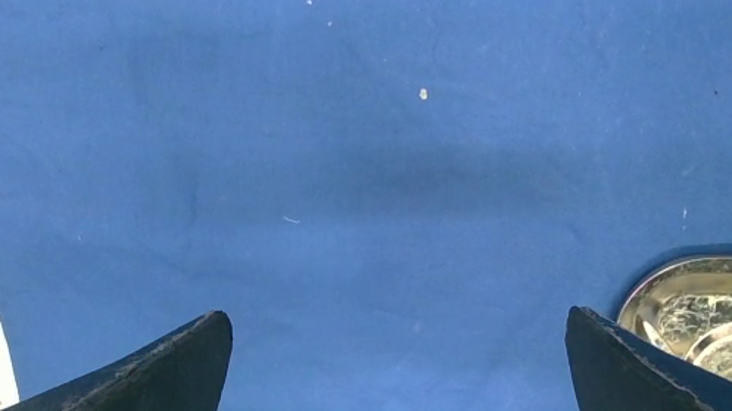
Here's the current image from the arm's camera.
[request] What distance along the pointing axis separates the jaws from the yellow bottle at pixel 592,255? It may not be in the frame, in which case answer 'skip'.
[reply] skip
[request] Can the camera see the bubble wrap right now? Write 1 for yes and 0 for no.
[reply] 0
[request] At which pixel can you see the royal-blue cloth wrap, and how far away, in metres? It may not be in the frame, in which case answer 'skip'.
[reply] 392,86, 0.218 meters
